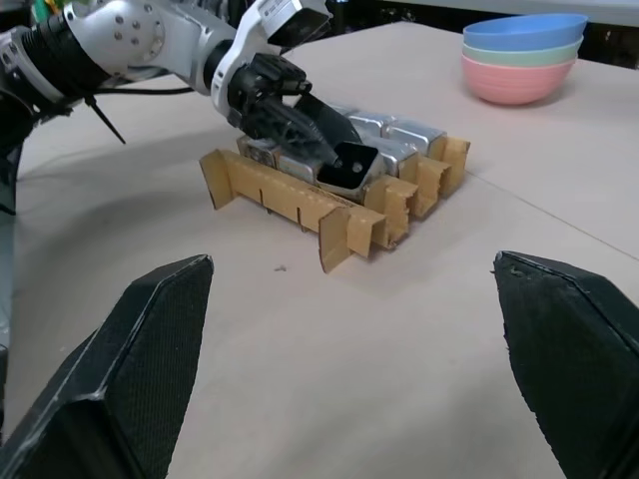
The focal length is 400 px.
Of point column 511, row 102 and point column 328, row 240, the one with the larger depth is point column 511, row 102.
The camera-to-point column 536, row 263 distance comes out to 8.3 cm.
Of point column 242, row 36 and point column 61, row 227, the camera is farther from point column 61, row 227.
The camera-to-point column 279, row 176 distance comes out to 31.5 cm.
